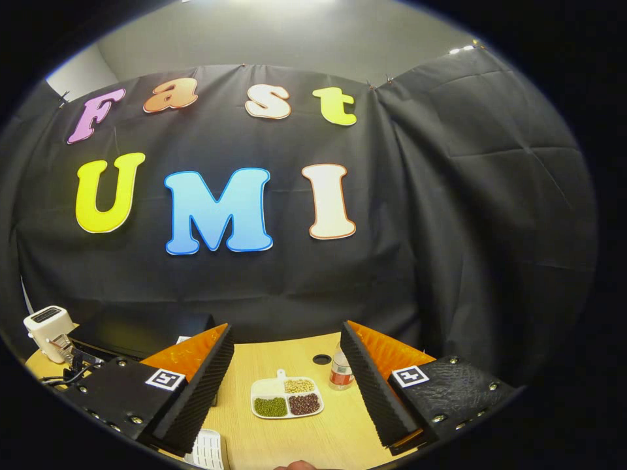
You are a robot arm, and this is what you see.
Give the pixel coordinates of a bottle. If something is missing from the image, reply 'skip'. 341,375
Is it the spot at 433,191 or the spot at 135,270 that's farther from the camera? spot at 433,191
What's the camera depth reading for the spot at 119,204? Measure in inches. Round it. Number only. 17
